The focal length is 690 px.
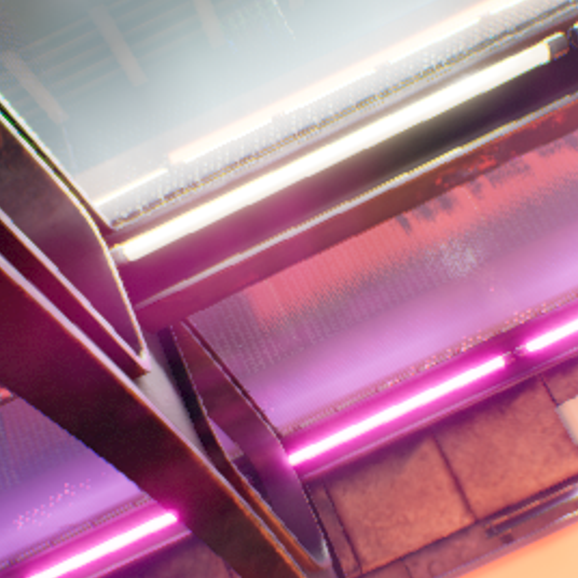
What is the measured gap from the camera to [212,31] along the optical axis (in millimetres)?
14167

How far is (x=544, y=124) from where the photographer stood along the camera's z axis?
10.6 ft

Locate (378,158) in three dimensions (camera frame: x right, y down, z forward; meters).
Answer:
(0.44, -0.61, 3.40)

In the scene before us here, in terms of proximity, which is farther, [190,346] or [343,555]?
[343,555]

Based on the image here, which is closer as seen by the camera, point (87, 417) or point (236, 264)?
point (87, 417)

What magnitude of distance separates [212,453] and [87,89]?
12784mm

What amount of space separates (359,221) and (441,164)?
45cm

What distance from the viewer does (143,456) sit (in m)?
2.74

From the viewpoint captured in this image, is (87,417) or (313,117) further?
(313,117)

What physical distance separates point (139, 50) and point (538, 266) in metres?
10.1

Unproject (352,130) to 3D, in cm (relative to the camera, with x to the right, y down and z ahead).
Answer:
(31, -74, 337)

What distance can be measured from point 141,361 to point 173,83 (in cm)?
1271

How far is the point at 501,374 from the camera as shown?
232 inches

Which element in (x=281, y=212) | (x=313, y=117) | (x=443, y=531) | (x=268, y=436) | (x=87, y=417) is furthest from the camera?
(x=313, y=117)

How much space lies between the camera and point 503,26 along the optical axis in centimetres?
1580

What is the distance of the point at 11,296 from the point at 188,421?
1558 millimetres

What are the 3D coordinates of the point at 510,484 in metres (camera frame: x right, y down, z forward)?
(2.14, 1.90, 6.44)

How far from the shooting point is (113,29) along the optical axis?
13152 mm

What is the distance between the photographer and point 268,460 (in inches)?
227

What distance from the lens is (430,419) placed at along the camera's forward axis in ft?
18.9

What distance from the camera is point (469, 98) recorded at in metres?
3.15

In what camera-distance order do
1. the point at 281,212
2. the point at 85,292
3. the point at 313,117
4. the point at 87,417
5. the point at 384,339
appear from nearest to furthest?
the point at 87,417 → the point at 85,292 → the point at 281,212 → the point at 384,339 → the point at 313,117

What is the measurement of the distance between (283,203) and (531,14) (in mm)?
14664
